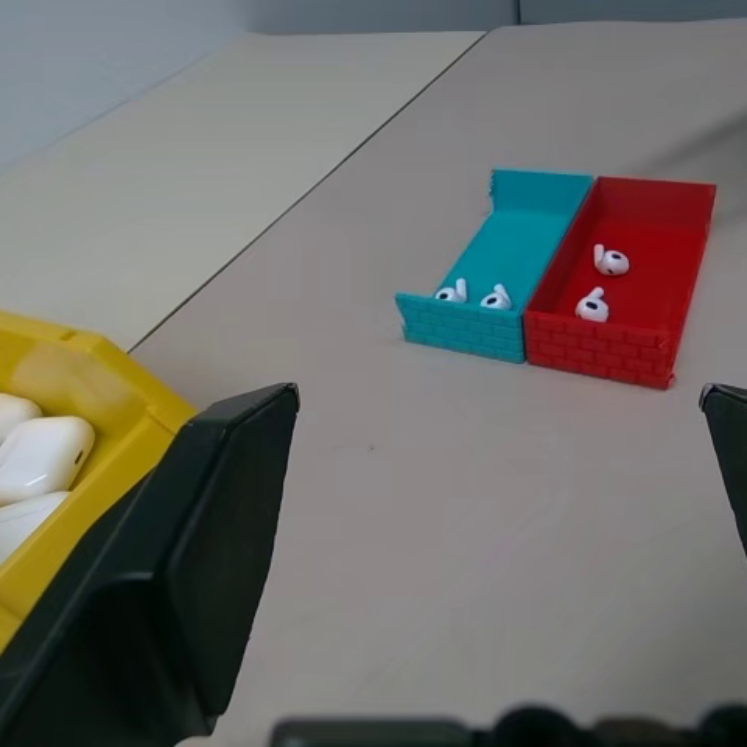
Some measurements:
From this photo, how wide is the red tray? The breadth of the red tray is about 3.0 in.
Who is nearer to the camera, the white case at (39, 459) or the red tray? Between the white case at (39, 459) and the red tray, the one closer to the camera is the white case.
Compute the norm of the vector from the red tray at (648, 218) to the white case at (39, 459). In the real scene, the red tray at (648, 218) and the white case at (39, 459) are separated by 14.0 in, point to point.
